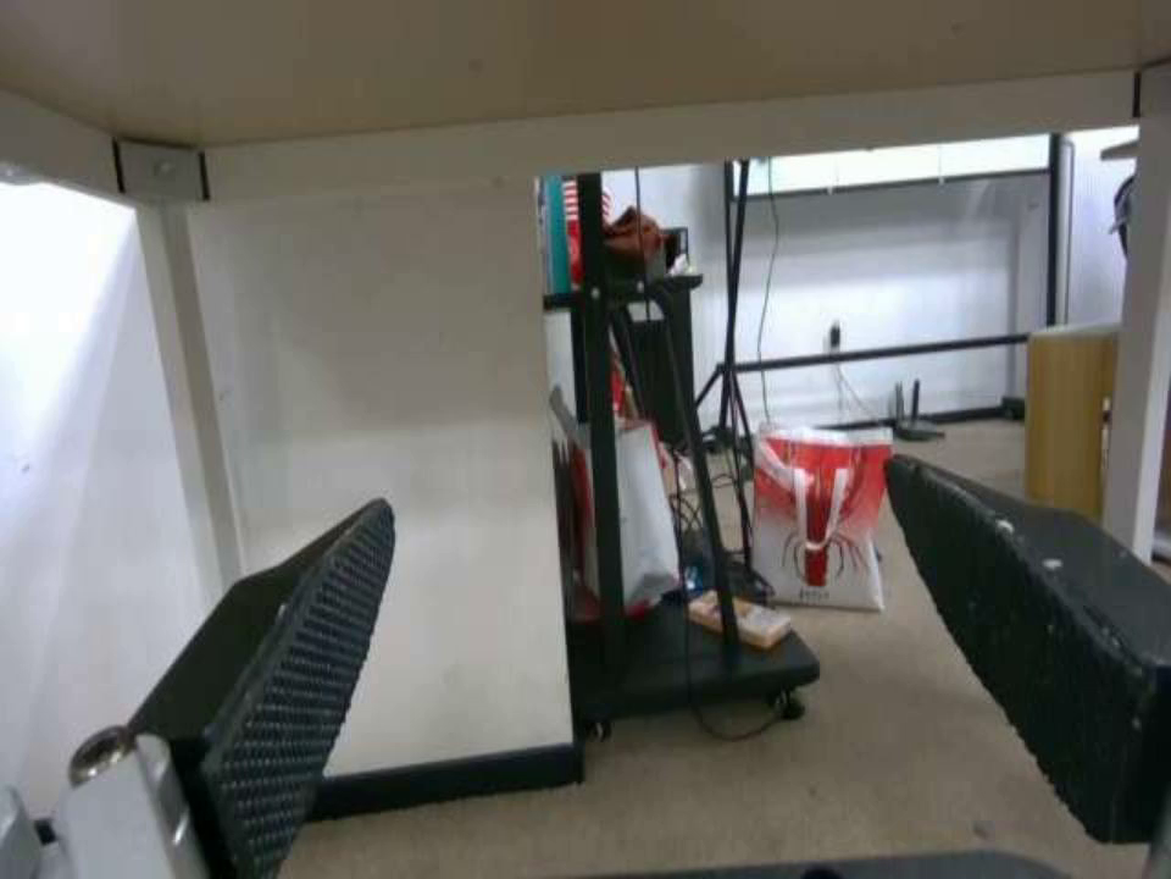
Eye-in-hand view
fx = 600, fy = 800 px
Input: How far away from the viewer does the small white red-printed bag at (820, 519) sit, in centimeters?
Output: 132.0cm from the camera.
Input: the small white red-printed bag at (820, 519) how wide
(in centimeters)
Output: About 26.5cm across.
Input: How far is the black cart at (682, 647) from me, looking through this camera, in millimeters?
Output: Roughly 1083mm from the viewpoint.
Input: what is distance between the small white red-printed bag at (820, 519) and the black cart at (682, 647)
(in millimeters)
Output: Estimated: 445mm.
